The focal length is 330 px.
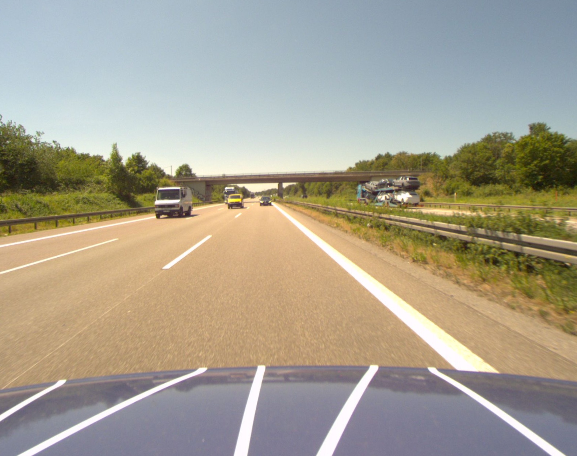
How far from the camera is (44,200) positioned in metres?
24.7

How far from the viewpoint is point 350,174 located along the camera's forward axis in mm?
80663

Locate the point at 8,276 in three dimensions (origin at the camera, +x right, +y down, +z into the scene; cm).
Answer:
(-677, 118, 760)

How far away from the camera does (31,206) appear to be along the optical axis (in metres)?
22.6

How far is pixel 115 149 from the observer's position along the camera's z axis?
39038 mm

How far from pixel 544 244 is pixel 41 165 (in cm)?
5674

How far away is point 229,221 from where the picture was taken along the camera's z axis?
71.2 feet

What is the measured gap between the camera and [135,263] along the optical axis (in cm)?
860

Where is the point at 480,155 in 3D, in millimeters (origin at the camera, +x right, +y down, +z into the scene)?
(36918, -14455, 67145)

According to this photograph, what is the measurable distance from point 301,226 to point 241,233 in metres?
3.51

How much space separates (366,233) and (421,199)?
1140 inches

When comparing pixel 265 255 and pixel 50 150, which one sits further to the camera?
pixel 50 150

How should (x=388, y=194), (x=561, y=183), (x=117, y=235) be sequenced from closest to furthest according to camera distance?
(x=117, y=235), (x=388, y=194), (x=561, y=183)

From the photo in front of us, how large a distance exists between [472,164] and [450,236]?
69.1 m

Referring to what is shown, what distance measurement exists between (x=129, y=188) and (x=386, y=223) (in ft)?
121

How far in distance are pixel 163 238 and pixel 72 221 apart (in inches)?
659

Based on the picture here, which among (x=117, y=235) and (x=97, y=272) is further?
(x=117, y=235)

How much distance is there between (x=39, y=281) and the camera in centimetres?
684

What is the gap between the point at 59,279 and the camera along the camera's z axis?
7011 millimetres

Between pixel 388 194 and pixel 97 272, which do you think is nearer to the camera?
pixel 97 272

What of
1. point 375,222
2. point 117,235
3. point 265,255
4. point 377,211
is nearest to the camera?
point 265,255

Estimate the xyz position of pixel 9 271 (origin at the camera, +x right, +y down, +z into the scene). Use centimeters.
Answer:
(-699, 109, 785)

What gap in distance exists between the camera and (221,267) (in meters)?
7.85
